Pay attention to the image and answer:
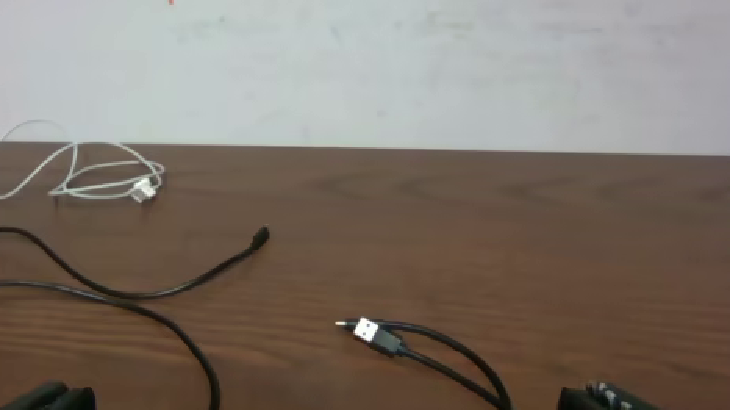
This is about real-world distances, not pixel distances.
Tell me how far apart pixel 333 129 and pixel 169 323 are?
0.336 meters

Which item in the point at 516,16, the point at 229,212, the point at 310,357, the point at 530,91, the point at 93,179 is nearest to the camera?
the point at 310,357

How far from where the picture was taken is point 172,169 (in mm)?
549

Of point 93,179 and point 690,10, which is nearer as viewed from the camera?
point 93,179

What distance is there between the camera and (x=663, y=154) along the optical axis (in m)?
0.630

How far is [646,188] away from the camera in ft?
1.812

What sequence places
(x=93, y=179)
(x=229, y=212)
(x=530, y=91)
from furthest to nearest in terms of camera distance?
(x=530, y=91), (x=93, y=179), (x=229, y=212)

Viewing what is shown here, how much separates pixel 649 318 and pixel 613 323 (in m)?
0.029

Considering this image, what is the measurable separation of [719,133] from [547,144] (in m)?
0.196

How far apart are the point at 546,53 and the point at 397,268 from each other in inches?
12.54

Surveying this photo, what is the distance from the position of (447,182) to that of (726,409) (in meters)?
0.309

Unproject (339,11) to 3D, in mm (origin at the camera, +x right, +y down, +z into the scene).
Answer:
(-28, -204, 549)

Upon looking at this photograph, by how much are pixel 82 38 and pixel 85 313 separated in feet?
1.176

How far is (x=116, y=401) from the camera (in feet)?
0.921

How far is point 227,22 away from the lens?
1.810 feet

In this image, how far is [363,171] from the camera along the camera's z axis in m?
0.562

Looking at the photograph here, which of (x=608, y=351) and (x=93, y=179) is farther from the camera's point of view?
(x=93, y=179)

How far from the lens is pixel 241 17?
1.803ft

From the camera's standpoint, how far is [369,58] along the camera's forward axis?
1.876ft

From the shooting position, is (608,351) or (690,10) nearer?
(608,351)

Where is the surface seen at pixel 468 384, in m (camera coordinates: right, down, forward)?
(0.062, 0.108, 0.305)

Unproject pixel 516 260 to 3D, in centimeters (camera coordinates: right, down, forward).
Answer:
(12.4, 4.6, 42.6)

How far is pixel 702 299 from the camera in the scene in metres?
0.392
